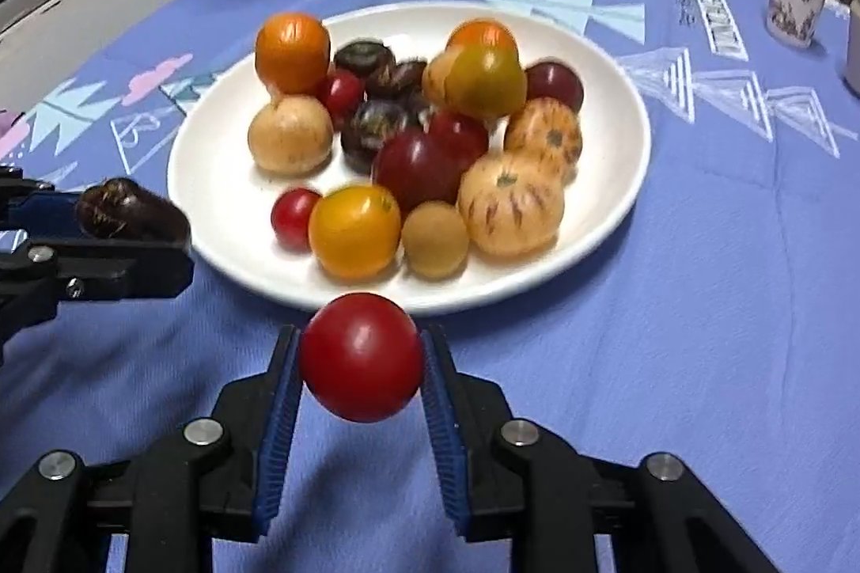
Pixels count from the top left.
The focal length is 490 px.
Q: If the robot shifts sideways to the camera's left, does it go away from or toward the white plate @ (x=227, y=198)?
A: toward
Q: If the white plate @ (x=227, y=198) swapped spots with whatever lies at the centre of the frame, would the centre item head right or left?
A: left
